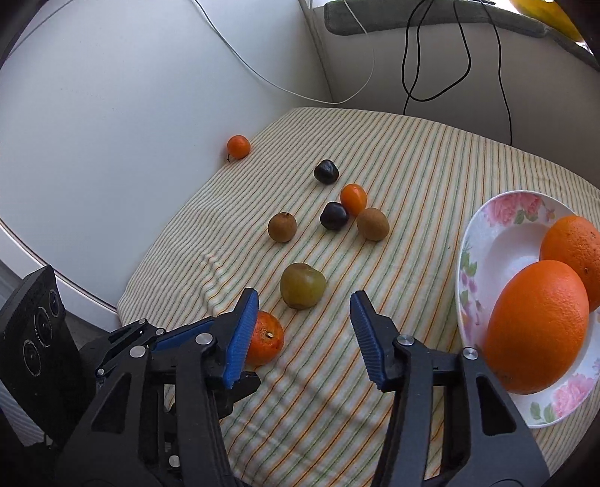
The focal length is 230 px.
Q1. need distance the point at x=422, y=339 to the point at x=182, y=204
I need it in cm.
A1. 34.0

Q2. Could you check which is nearer to the camera, the point at x=390, y=234 or the point at x=213, y=101?
A2. point at x=390, y=234

Q3. Any idea how far the point at x=213, y=101 is from the point at x=147, y=142 in cm?
A3. 11.7

Q4. How much distance separates the camera from the point at x=147, y=142 in cm?
A4. 23.6

Q5. What's the depth to the point at x=422, y=339 in cm?
A5. 12.5

Q6. Tell me the distance from the viewpoint to the point at x=182, y=204. I need it in cm.
A6. 31.3

Q7. Compute the depth of the point at x=204, y=356 in camera coordinates. I need it in cm.
A7. 6.7

